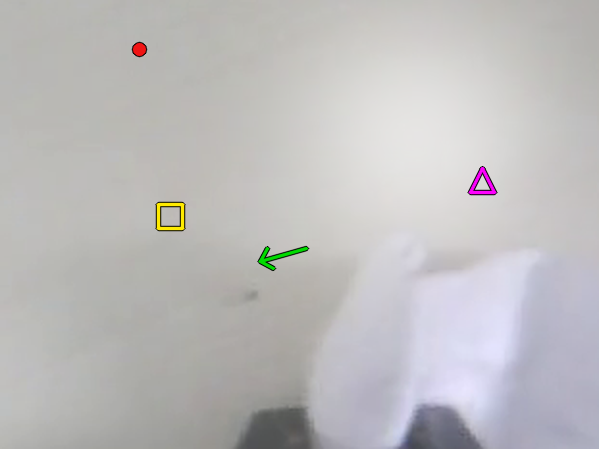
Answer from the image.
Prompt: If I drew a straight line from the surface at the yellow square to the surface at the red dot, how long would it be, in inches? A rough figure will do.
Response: 1 inch.

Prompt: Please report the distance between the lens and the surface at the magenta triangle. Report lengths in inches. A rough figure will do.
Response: 5 inches.

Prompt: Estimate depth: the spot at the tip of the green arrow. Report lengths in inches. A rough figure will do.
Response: 5 inches.

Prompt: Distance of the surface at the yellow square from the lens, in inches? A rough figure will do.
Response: 5 inches.

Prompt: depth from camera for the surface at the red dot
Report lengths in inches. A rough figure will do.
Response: 5 inches.

